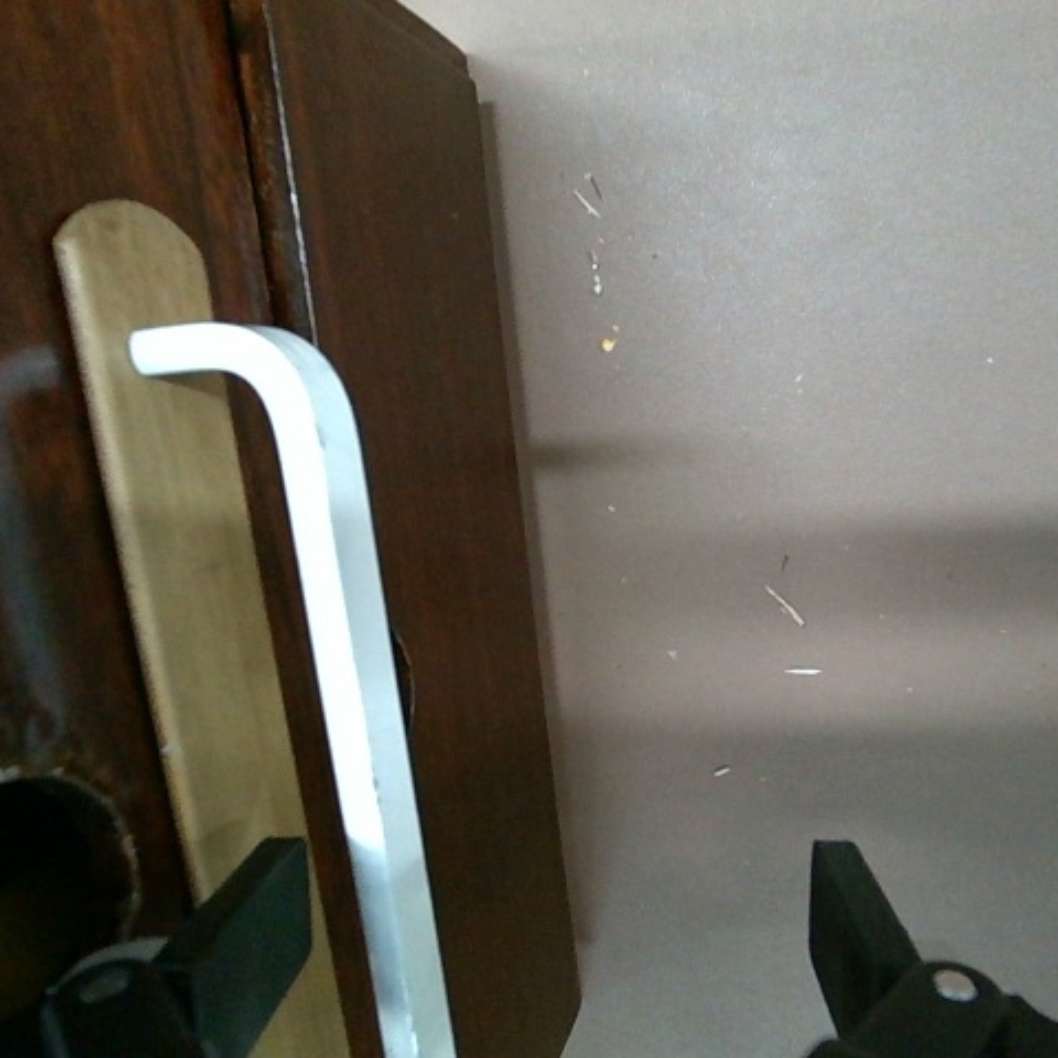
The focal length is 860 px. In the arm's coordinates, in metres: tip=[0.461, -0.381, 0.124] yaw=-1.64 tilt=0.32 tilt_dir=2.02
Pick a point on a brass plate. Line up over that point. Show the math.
Brass plate: pixel (148, 554)
Spot straight below the gripper: (692, 630)
Gap right in the picture ≈ -0.059 m
Gap up in the picture ≈ 0.065 m
Picture right, in the arm's axes = (cos(yaw), sin(yaw)) = (cos(-1.64), sin(-1.64)) = (-0.069, -0.998)
Picture up, in the arm's axes = (-sin(yaw), cos(yaw)) = (0.998, -0.069)
Move = gap right · picture right + gap up · picture up = -0.059 · (-0.069, -0.998) + 0.065 · (0.998, -0.069) = (0.069, 0.054) m
Target = tip + move = (0.461, -0.381) + (0.069, 0.054) = (0.530, -0.327) m
Length of the move = √(0.069² + 0.054²) = 0.088 m
Already lined up (within 0.02 m)? 0.088 ≥ 0.02, so no
